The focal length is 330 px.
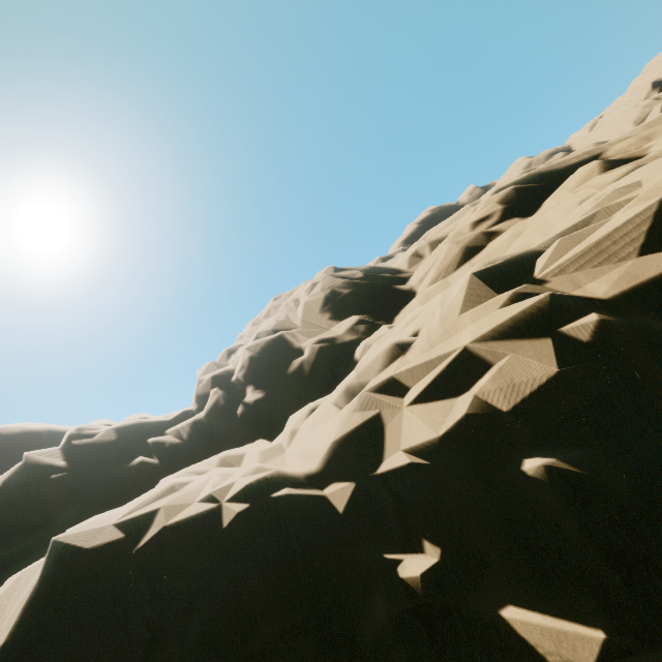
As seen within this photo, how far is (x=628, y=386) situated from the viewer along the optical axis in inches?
122

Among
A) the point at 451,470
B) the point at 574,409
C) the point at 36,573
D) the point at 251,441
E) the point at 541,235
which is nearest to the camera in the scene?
the point at 574,409

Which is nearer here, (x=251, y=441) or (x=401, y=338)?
(x=401, y=338)

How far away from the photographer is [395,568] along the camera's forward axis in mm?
4020

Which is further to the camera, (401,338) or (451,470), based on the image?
(401,338)

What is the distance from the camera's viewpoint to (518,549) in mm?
3510

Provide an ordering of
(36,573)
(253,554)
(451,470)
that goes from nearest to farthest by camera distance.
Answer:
(451,470) → (253,554) → (36,573)

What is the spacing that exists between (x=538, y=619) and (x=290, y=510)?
118 inches

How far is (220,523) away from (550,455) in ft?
13.4

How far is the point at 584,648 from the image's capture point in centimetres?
276

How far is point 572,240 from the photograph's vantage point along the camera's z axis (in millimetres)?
4434

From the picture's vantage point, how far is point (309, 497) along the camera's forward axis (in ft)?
16.4

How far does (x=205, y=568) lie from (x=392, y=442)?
2866mm

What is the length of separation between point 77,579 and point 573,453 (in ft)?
19.6

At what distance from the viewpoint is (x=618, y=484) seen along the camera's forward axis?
2.89 meters

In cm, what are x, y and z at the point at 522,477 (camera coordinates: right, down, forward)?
(186, 142, 320)

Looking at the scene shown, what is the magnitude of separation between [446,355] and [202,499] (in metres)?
4.18

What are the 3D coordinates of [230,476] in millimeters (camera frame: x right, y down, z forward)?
(-1826, 2631, 5992)

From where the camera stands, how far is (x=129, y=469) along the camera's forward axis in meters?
10.4

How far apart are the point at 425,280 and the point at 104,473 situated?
1197 centimetres

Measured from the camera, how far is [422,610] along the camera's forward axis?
3.69 metres

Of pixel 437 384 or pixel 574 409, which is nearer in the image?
pixel 574 409

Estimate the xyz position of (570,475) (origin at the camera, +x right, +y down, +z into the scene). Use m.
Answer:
(2.11, 1.27, 2.91)
